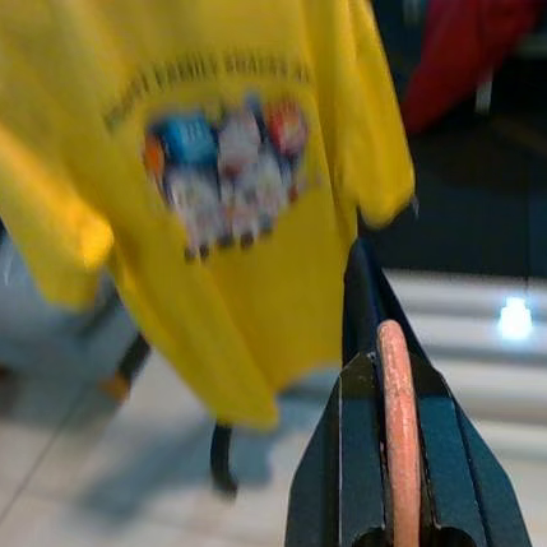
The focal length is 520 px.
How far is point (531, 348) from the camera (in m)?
0.986
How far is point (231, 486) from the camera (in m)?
0.879
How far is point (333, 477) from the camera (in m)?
0.071
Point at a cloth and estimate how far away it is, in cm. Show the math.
Location: (193, 149)
Edge pixels: (0, 213), (395, 213)
Span in pixels = 395 - 0 = 395 px
Real span: about 38.7 cm
Distance = focal length * real span / span in pixels = 520 * 38.7 / 395 = 50.9 cm
